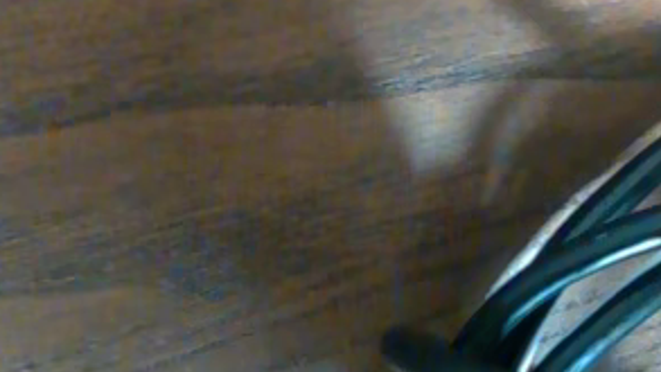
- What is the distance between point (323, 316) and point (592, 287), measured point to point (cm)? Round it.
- about 4 centimeters
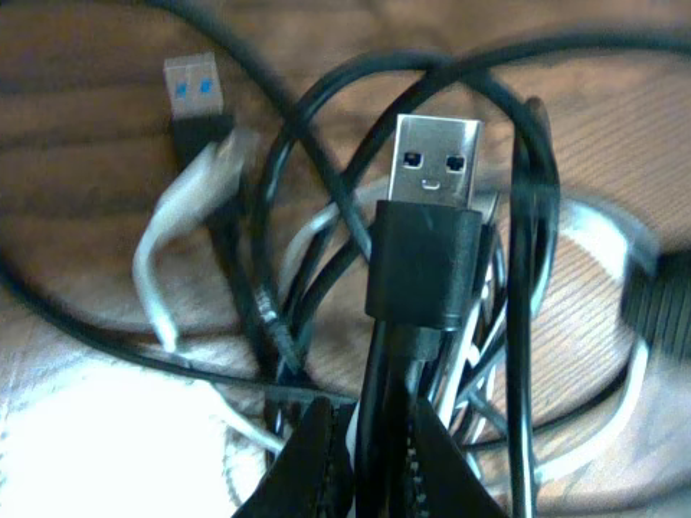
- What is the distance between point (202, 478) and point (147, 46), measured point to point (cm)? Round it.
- about 12 centimeters
